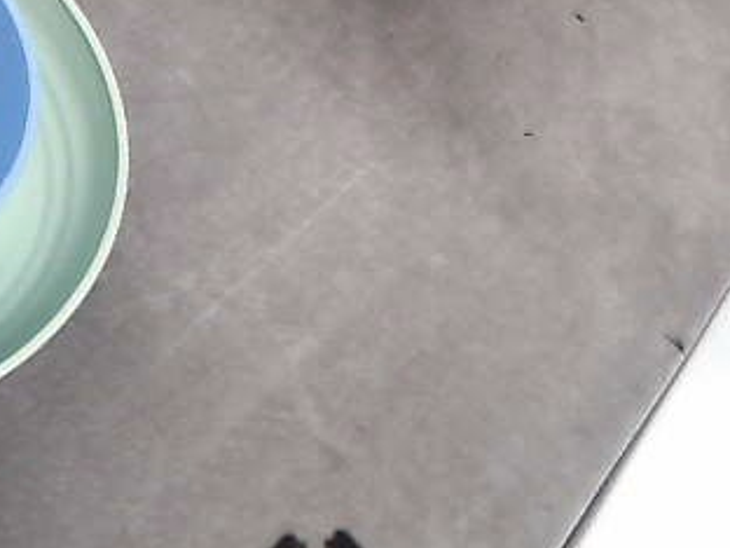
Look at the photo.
camera depth of the spot at pixel <660, 10>: 52.6 cm
the spot at pixel <529, 8> camera range: 48.6 cm
depth reading for the spot at pixel <728, 354>: 44.4 cm
distance from camera to the spot at pixel <522, 19>: 48.1 cm
lens-to-spot at pixel <83, 179> distance: 30.4 cm
the spot at pixel <707, 422> distance from lens: 42.4 cm
